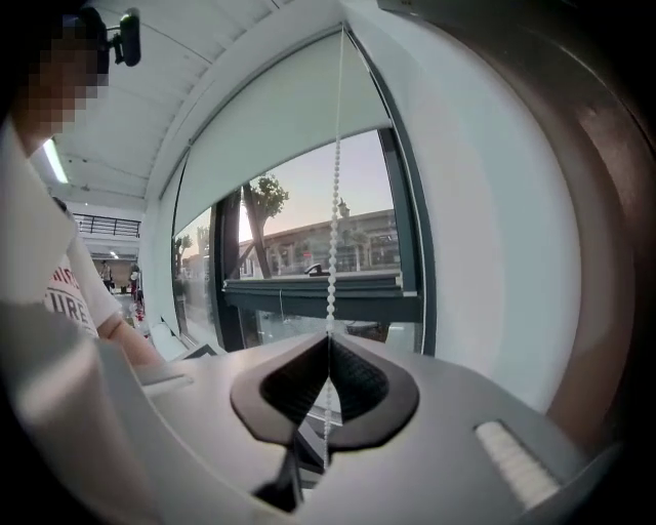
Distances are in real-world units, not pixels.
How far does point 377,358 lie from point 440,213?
0.34 meters

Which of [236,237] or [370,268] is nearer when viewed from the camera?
[370,268]

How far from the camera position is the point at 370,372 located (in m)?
0.07

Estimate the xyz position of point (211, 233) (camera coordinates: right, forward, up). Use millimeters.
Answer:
(-615, 665, 133)

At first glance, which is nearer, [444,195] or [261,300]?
[444,195]

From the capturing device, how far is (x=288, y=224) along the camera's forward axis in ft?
1.95

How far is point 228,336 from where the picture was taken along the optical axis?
65.8 centimetres

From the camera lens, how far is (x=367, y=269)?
0.43 metres

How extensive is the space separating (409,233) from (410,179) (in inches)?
5.06

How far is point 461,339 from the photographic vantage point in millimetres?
259

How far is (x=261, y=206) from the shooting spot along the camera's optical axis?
0.67 m

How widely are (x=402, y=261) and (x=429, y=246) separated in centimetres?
7.3

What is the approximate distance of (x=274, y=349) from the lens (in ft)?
0.25

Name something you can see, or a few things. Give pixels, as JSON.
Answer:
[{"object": "blind", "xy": [278, 124]}, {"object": "chain", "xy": [332, 270]}]

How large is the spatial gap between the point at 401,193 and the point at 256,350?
41.0 centimetres

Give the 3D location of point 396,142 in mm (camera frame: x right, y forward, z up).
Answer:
(172, 345, 319)

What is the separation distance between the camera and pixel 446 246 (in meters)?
0.29

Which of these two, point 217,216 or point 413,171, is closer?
point 413,171
